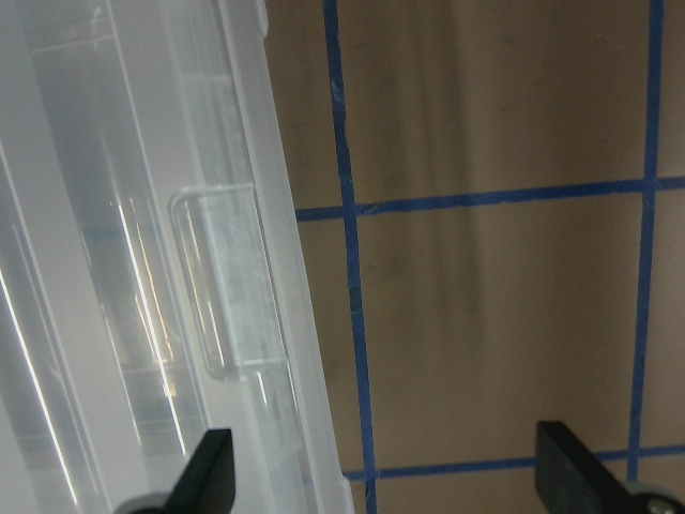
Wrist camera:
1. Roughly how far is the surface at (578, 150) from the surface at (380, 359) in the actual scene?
9.0 inches.
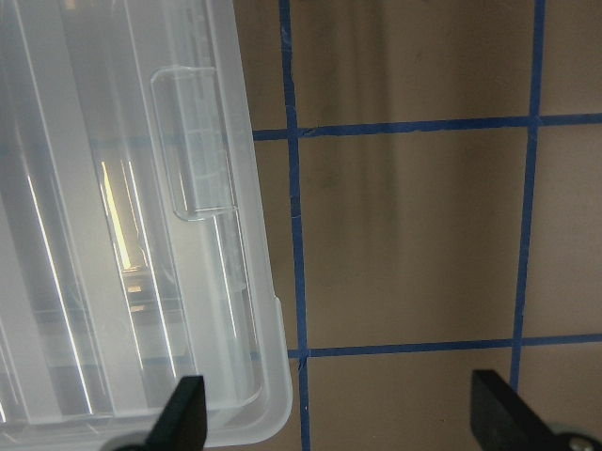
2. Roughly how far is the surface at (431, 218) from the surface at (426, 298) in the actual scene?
3.5 inches.
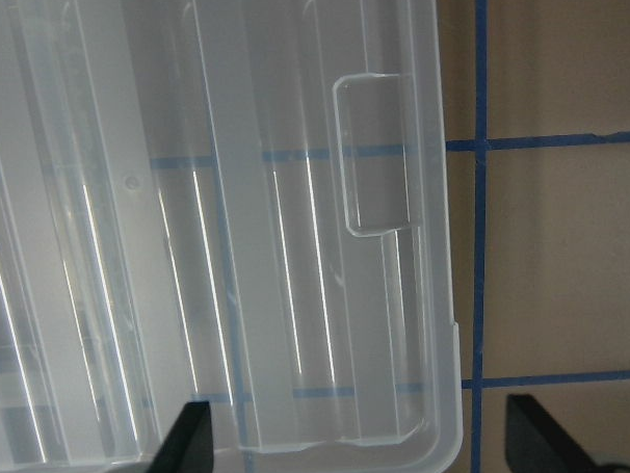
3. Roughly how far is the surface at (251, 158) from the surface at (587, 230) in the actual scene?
12.7 inches.
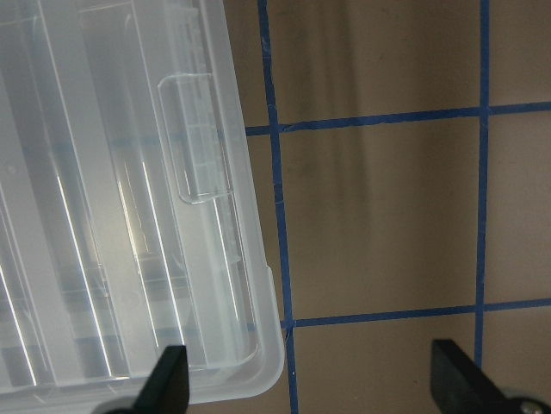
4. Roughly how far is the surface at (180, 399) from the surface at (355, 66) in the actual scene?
15.4 inches.
